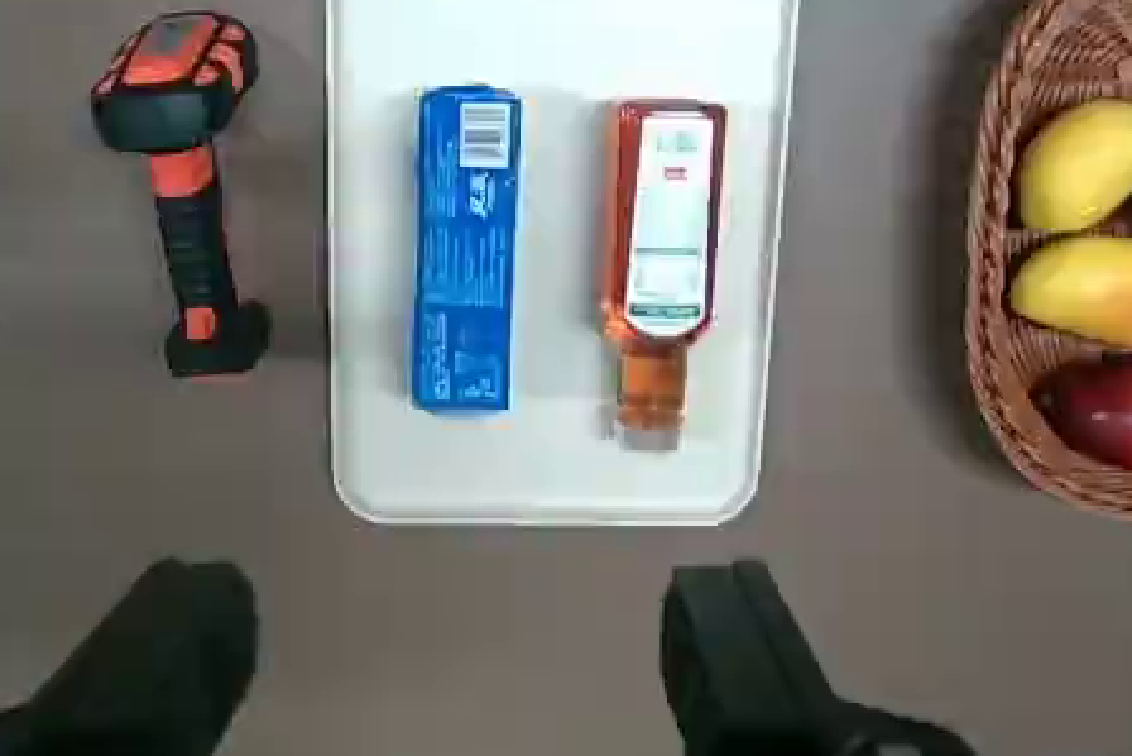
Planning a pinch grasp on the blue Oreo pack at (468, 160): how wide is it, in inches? It measures about 2.0 in.
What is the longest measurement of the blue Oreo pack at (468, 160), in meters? Approximately 0.176 m.
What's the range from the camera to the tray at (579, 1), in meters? It's roughly 0.552 m from the lens.
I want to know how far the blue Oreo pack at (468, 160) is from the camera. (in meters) It's 0.514 m away.
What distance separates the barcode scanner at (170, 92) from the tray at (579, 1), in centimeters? Roughly 22.8 cm in a straight line.
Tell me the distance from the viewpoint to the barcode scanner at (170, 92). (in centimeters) Close to 46.7 cm.
